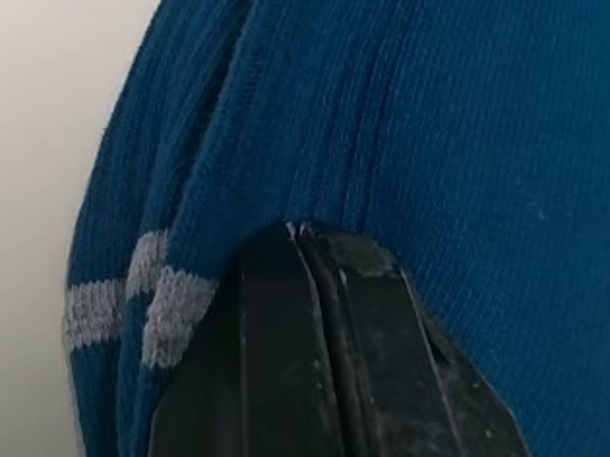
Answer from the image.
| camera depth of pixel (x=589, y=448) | 97 millimetres. |
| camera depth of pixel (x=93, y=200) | 100 millimetres. |
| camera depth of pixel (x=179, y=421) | 65 millimetres. |
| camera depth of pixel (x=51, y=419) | 96 millimetres. |
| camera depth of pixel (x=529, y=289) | 101 millimetres. |
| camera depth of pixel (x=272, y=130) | 94 millimetres. |
